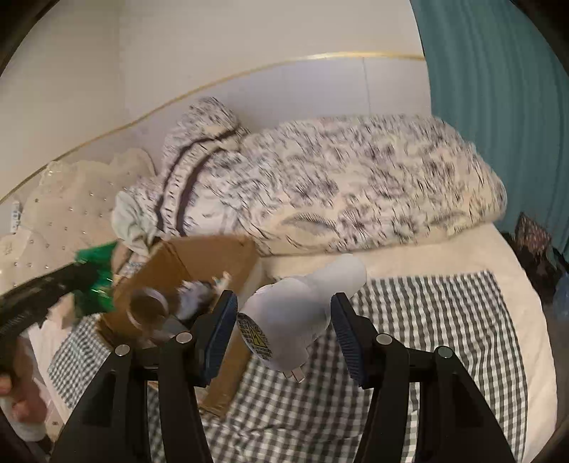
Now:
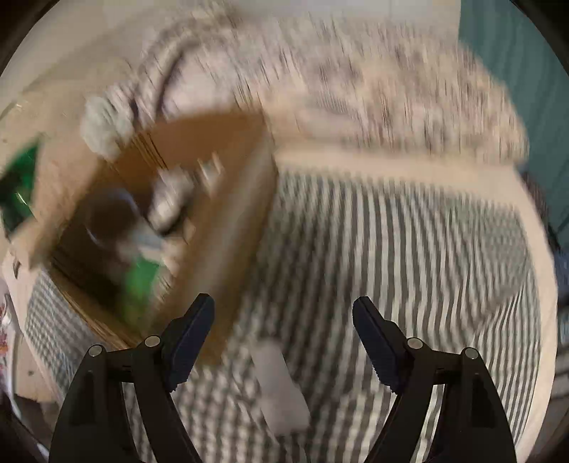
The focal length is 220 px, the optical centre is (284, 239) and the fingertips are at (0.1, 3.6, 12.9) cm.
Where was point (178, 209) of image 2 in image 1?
[196, 305]
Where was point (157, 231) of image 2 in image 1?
[181, 320]
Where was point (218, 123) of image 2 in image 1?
[225, 243]
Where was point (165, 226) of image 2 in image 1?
[187, 316]
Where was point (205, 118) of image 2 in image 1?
[215, 238]
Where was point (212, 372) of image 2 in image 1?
[219, 423]
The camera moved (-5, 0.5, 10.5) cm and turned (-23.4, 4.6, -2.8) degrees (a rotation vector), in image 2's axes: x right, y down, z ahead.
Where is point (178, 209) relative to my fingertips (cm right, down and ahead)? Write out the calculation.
Match in image 1: (196, 305)
Lens distortion: small
With the camera's turn undone = (196, 305) rotated by (23.4, -4.6, 2.8) degrees = (177, 209)
Parallax in x = 177 - 178 = -1 px, too small to triangulate
Depth by eye: about 25.8 cm
Right of the camera: about -13.6 cm
Down from the camera: about -3.8 cm
Offset = (right, down, depth) - fingertips = (-13.6, -3.8, 25.8) - (0.1, 3.6, 12.9) = (-13.7, -7.4, 12.9) cm
Is that point where the fingertips would close? no
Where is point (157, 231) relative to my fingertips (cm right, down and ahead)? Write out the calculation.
Match in image 1: (181, 320)
Lens distortion: too large to triangulate
Depth by eye: about 24.9 cm
Right of the camera: about -16.3 cm
Down from the camera: about -1.0 cm
Offset = (right, down, depth) - fingertips = (-16.3, -1.0, 24.9) - (0.1, 3.6, 12.9) = (-16.4, -4.6, 12.0) cm
Is that point where the fingertips would close? no
